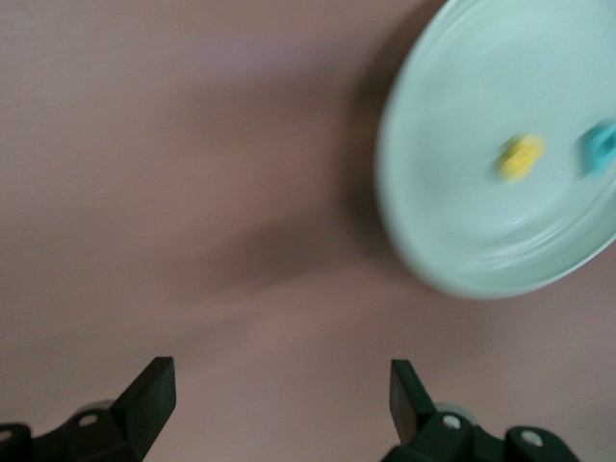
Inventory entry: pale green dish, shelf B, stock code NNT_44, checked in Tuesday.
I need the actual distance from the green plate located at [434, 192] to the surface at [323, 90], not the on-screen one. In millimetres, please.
90
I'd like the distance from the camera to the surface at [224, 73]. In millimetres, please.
185
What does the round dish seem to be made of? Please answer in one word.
Plastic
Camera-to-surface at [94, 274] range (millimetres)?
213
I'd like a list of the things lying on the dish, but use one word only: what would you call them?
Blocks
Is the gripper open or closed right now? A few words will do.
It's open
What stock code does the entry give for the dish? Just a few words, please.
Stock code NNT_44
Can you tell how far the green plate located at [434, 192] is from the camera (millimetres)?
226
